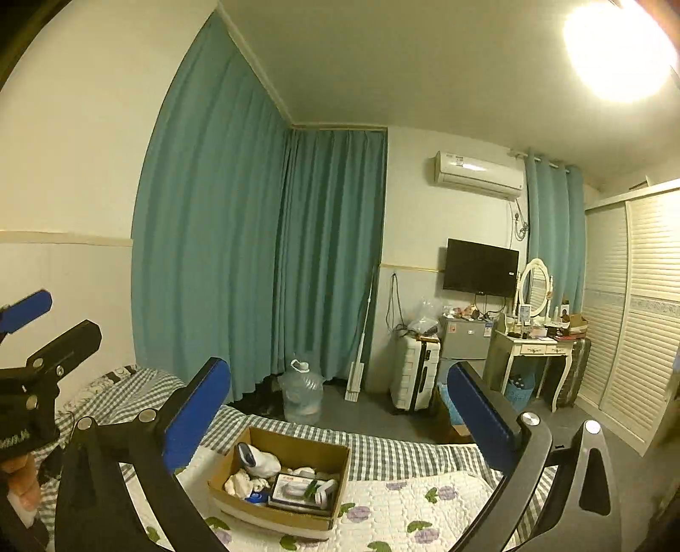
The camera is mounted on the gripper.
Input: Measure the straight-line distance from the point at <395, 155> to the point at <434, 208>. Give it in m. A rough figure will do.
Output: 0.6
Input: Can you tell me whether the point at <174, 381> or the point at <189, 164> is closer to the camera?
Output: point at <174, 381>
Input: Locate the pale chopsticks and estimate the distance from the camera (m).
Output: Not in view.
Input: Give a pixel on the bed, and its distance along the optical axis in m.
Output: <382, 454>, 0.5 metres
